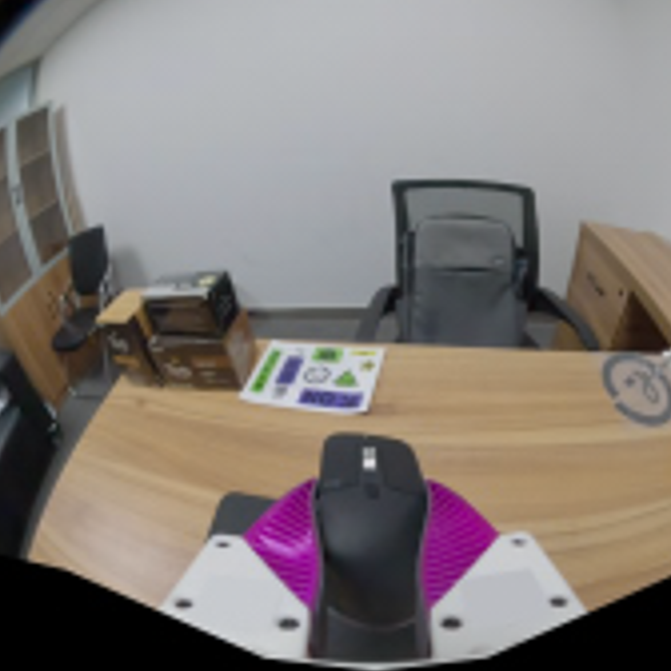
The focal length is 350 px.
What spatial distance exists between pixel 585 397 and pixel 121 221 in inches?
91.59

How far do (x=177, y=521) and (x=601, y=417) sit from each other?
0.59 m

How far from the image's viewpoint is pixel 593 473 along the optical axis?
1.059 feet

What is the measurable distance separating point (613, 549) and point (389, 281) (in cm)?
161.4

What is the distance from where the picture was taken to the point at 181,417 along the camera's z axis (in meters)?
0.50

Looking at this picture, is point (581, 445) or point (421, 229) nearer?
point (581, 445)

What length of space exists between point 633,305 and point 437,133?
1.04 metres

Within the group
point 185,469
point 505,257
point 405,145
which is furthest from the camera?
point 405,145

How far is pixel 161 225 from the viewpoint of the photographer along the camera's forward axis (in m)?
1.77

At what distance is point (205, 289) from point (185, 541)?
0.32 meters

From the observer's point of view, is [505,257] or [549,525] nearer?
[549,525]

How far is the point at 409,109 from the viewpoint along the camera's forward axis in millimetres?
1226

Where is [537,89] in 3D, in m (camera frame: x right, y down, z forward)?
(0.799, -1.066, 0.999)

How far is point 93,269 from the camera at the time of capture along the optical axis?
1610 millimetres

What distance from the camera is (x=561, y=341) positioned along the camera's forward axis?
125.4 cm

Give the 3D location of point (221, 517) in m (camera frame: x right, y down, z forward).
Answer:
(-0.142, 0.212, 0.360)

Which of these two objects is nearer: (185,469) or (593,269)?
(185,469)

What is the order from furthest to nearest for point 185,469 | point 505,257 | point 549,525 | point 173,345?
point 505,257 > point 173,345 > point 185,469 > point 549,525

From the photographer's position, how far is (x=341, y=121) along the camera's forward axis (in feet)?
4.33

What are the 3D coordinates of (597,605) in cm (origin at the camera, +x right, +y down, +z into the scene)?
(26.1, 28.0, 19.1)

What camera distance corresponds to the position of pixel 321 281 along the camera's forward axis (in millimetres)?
1850

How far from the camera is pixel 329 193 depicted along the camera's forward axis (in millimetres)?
1549

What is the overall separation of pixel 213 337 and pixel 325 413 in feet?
0.63
